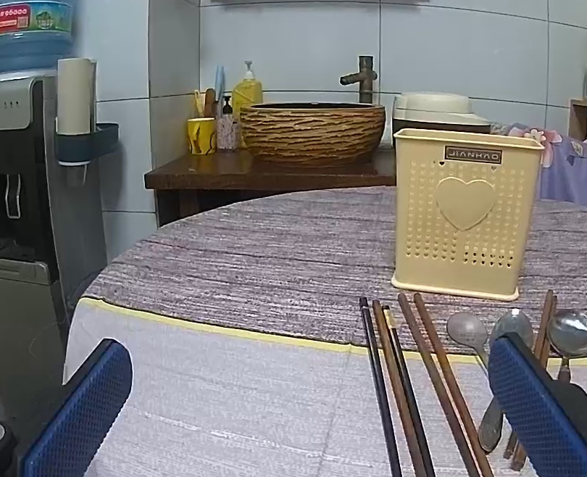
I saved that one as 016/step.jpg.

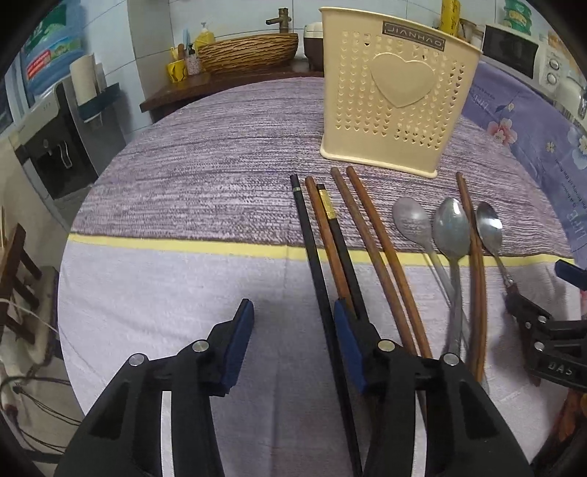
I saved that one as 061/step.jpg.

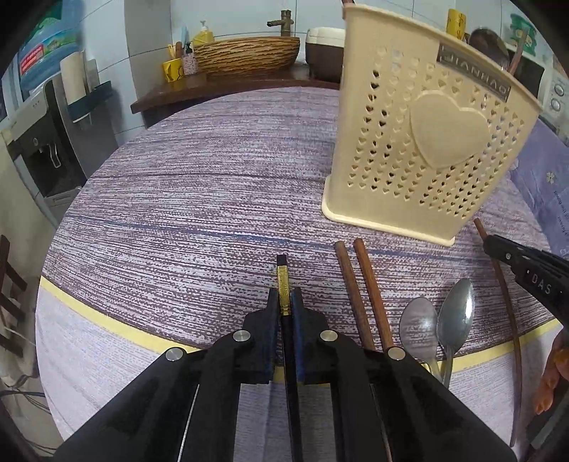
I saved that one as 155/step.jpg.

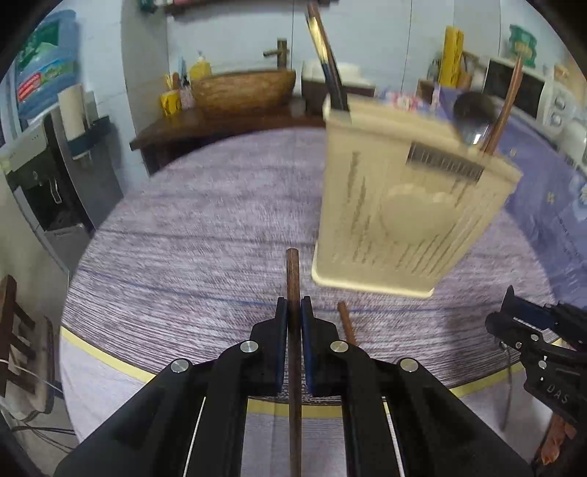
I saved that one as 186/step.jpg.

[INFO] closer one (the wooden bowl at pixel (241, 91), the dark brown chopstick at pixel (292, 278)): the dark brown chopstick
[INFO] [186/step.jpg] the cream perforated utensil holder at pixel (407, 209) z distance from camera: 13.2 centimeters
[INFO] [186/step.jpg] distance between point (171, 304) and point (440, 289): 28.2 centimeters
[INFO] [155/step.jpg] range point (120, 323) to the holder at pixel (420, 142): 22.9 centimeters
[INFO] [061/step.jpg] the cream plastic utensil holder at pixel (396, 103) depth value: 15.2 centimeters
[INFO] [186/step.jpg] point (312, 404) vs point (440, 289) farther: point (440, 289)
